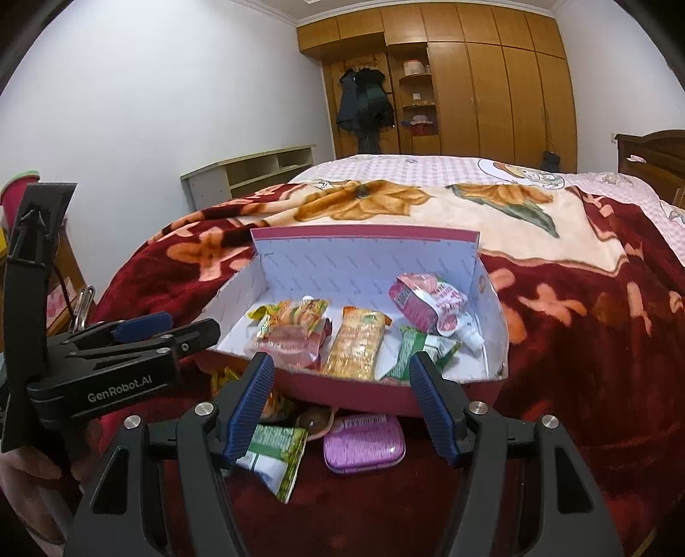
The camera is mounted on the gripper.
Q1. What is the depth value of the surface at (492, 137) in metres?
A1. around 2.05 meters

Q2. What is the depth value of the surface at (173, 172) in metres?
A2. around 1.27 meters

Q3. What is the depth value of the surface at (408, 452) in metres?
A3. around 0.16 meters

Q4. What is the depth value of the surface at (402, 402) in metres?
A4. around 0.17 meters

Q5. What is the depth value of the surface at (389, 130) in metres?
A5. around 2.83 meters

